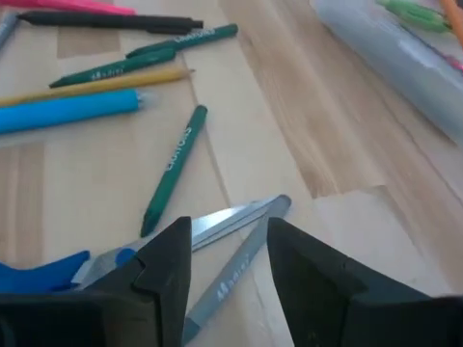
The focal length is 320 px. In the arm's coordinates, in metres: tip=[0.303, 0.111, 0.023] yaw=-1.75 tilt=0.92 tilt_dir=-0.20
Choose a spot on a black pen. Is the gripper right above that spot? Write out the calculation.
Black pen: at (157, 24)
Going straight down, the gripper lands at: (221, 264)
Gap right in the image ≈ -0.043 m
Gap up in the image ≈ 0.183 m
Image right, in the arm's axes = (cos(yaw), sin(yaw)) = (cos(-1.75), sin(-1.75)) = (-0.178, -0.984)
Image up, in the arm's axes = (-sin(yaw), cos(yaw)) = (0.984, -0.178)
Move = gap right × image right + gap up × image up = -0.043 × (-0.178, -0.984) + 0.183 × (0.984, -0.178) = (0.188, 0.010) m
Target = tip + move = (0.303, 0.111) + (0.188, 0.010) = (0.491, 0.121) m
Distance to move = √(0.188² + 0.010²) = 0.188 m
Lined up (within 0.02 m)? 0.188 ≥ 0.02, so no
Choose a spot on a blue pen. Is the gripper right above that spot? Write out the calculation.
Blue pen: at (50, 112)
Going straight down, the gripper lands at: (221, 264)
Gap right in the image ≈ -0.098 m
Gap up in the image ≈ 0.086 m
Image right, in the arm's axes = (cos(yaw), sin(yaw)) = (cos(-1.75), sin(-1.75)) = (-0.178, -0.984)
Image up, in the arm's axes = (-sin(yaw), cos(yaw)) = (0.984, -0.178)
Move = gap right × image right + gap up × image up = -0.098 × (-0.178, -0.984) + 0.086 × (0.984, -0.178) = (0.102, 0.081) m
Target = tip + move = (0.303, 0.111) + (0.102, 0.081) = (0.405, 0.192) m
Distance to move = √(0.102² + 0.081²) = 0.130 m
Lined up (within 0.02 m)? 0.130 ≥ 0.02, so no
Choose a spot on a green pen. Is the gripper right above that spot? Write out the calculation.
Green pen: at (209, 35)
Going straight down, the gripper lands at: (221, 264)
Gap right in the image ≈ -0.004 m
Gap up in the image ≈ 0.171 m
Image right, in the arm's axes = (cos(yaw), sin(yaw)) = (cos(-1.75), sin(-1.75)) = (-0.178, -0.984)
Image up, in the arm's axes = (-sin(yaw), cos(yaw)) = (0.984, -0.178)
Move = gap right × image right + gap up × image up = -0.004 × (-0.178, -0.984) + 0.171 × (0.984, -0.178) = (0.169, -0.027) m
Target = tip + move = (0.303, 0.111) + (0.169, -0.027) = (0.472, 0.084) m
Distance to move = √(0.169² + (-0.027)²) = 0.171 m
Lined up (within 0.02 m)? 0.171 ≥ 0.02, so no
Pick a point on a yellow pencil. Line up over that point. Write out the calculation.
Yellow pencil: at (171, 73)
Going straight down, the gripper lands at: (221, 264)
Gap right in the image ≈ -0.030 m
Gap up in the image ≈ 0.128 m
Image right, in the arm's axes = (cos(yaw), sin(yaw)) = (cos(-1.75), sin(-1.75)) = (-0.178, -0.984)
Image up, in the arm's axes = (-sin(yaw), cos(yaw)) = (0.984, -0.178)
Move = gap right × image right + gap up × image up = -0.030 × (-0.178, -0.984) + 0.128 × (0.984, -0.178) = (0.131, 0.007) m
Target = tip + move = (0.303, 0.111) + (0.131, 0.007) = (0.434, 0.118) m
Distance to move = √(0.131² + 0.007²) = 0.131 m
Already lined up (within 0.02 m)? 0.131 ≥ 0.02, so no
